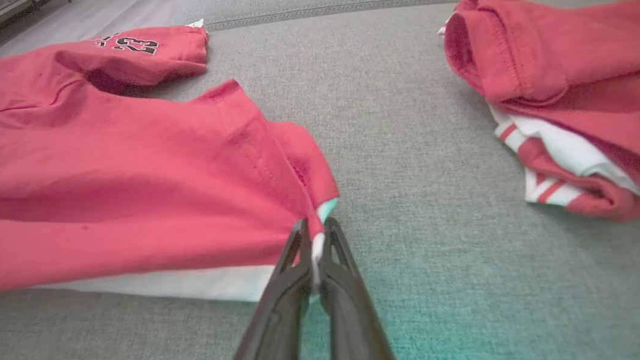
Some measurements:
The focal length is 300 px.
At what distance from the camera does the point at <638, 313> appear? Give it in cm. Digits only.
9.9
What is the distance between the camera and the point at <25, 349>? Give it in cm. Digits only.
10.8
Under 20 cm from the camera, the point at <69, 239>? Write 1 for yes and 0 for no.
1
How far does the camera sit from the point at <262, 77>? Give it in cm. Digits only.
22.1
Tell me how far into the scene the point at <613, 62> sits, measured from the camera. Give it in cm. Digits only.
12.9
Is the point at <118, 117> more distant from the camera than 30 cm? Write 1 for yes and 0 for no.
0
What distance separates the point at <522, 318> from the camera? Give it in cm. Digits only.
10.1
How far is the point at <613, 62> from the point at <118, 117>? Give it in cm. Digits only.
23.8
